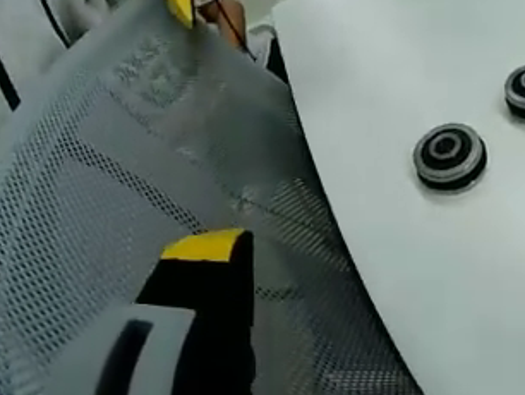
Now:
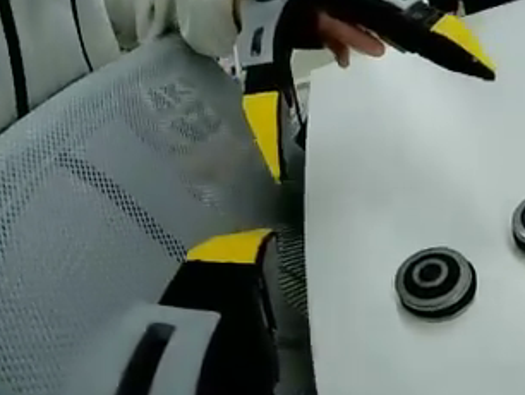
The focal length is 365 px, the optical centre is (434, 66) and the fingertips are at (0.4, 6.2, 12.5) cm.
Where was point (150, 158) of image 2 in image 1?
[134, 128]
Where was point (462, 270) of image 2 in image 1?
[473, 140]
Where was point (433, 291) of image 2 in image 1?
[449, 162]
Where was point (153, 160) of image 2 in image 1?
[137, 129]
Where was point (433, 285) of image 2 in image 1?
[449, 157]
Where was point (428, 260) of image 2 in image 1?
[441, 135]
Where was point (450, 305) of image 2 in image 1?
[465, 174]
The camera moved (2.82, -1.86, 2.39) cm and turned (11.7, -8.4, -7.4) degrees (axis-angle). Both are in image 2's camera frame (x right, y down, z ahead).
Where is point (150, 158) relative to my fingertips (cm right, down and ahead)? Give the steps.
Match in image 1: (134, 128)
Lens distortion: too large to triangulate
Depth: about 18.8 cm
Right of the camera: about -19.5 cm
Down from the camera: about 6.3 cm
From the fingertips = (right, down, depth) - fingertips = (-19.5, 6.3, 18.8) - (0.4, 6.2, 12.5) = (-19.9, 0.1, 6.3) cm
Between the fingers? no
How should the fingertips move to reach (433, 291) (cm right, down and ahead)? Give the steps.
Match in image 1: (449, 162)
Lens distortion: large, but it has little effect on this depth
Corrected for the turn = (449, 162) rotated by (-11.7, 8.4, 7.4) degrees = (488, 255)
Disparity in x = 488 - 433 = 55 px
Pixels from centre = 488 - 434 = 54 px
Depth = (focal length * move right - pixels from centre * move ahead) / disparity = (365 * 2.82 - 54 * 2.39) / 55 = (1029.3 - 129.06) / 55 = 900.24 / 55 = 16.4 cm
Right of the camera: about 0.0 cm
Down from the camera: about 11.7 cm
From the fingertips = (right, down, depth) - fingertips = (0.0, 11.7, 16.4) - (0.4, 6.2, 12.5) = (-0.4, 5.5, 3.9) cm
Between the fingers? no
